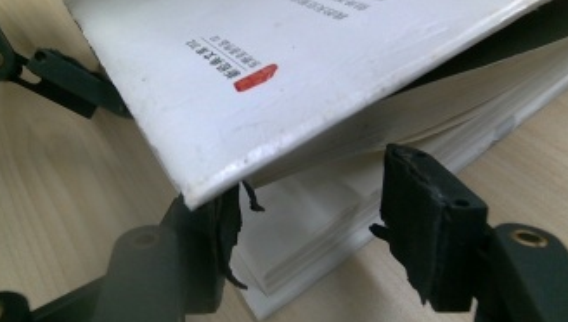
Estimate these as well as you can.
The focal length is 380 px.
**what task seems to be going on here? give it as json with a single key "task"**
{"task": "opening or closing the cover of a book"}

**The cover seen at (328,49) or the page block seen at (319,222): which one is farther away from the camera?**
the page block

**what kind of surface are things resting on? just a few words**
a light wood-grain surface

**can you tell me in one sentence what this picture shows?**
a thick white book with its cover lifted up, seen between the worn black fingers of a gripper, on a light wooden surface.

